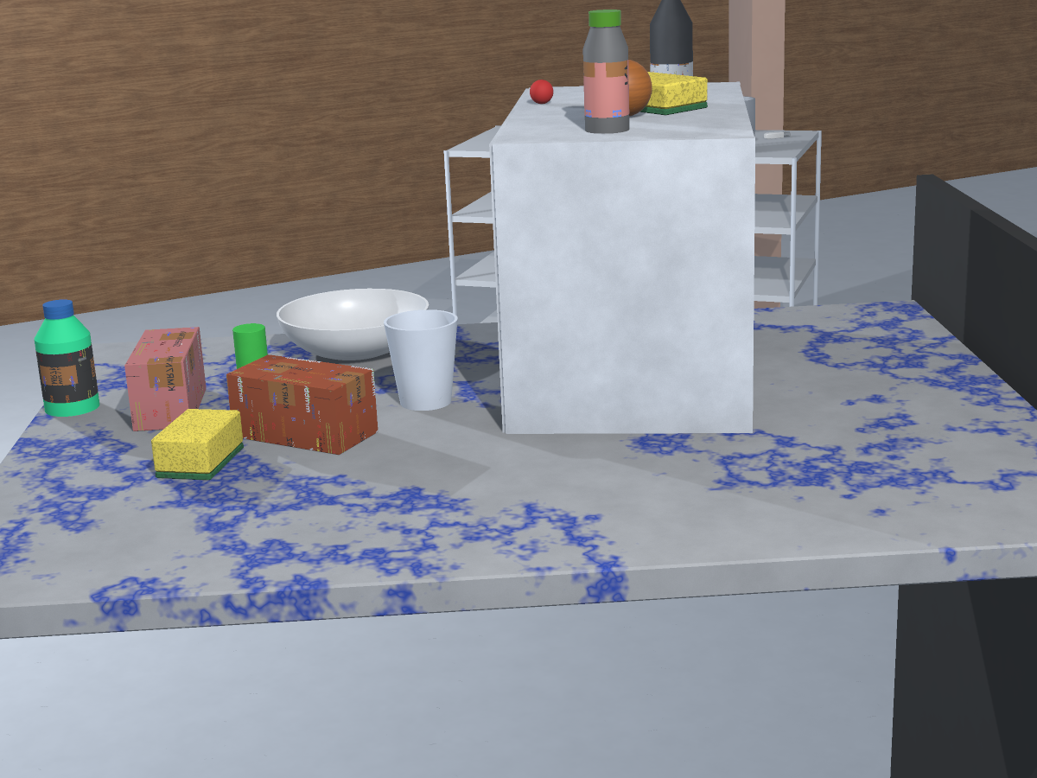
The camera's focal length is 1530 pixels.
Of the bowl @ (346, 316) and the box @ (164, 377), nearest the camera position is the box.
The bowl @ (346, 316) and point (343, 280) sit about three hundred seventeen centimetres from each other.
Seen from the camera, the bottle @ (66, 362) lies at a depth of one hundred fifty-nine centimetres.
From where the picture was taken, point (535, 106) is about one hundred sixty-three centimetres away.
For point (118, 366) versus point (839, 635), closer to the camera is point (118, 366).
